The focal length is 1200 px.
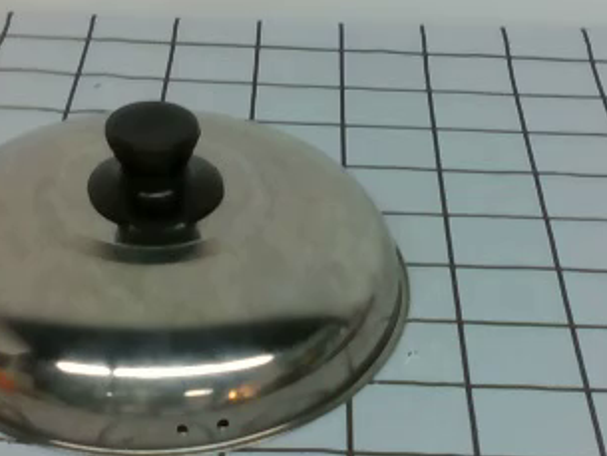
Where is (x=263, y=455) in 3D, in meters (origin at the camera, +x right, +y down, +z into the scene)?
(-0.015, 0.085, 0.448)

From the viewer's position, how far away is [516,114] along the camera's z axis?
662 mm

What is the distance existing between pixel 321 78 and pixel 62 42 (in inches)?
5.88

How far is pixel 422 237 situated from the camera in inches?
22.29

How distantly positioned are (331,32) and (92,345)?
0.34m

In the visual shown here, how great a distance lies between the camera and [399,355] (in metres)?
0.50

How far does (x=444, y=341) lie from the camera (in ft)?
1.66

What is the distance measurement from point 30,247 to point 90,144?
7.1 centimetres

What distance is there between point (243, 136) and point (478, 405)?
6.51 inches

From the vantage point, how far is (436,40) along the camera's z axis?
0.73m

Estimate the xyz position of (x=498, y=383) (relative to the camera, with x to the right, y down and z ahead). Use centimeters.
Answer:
(8.0, 6.3, 48.8)

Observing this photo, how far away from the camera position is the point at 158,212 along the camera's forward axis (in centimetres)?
48.1

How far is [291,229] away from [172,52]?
0.770 ft

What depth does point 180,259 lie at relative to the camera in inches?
18.49

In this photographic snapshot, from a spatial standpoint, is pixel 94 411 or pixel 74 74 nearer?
pixel 94 411

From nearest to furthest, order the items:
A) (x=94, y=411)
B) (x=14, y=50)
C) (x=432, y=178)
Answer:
(x=94, y=411)
(x=432, y=178)
(x=14, y=50)

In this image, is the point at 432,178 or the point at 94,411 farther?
the point at 432,178

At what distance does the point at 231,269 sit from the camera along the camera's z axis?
0.47 m

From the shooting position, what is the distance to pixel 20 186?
509 millimetres

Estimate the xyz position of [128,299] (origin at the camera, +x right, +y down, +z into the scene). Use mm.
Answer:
(-66, 27, 456)

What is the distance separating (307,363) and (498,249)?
14.0 centimetres

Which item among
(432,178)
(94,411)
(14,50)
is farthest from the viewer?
(14,50)

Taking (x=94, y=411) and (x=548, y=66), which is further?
(x=548, y=66)
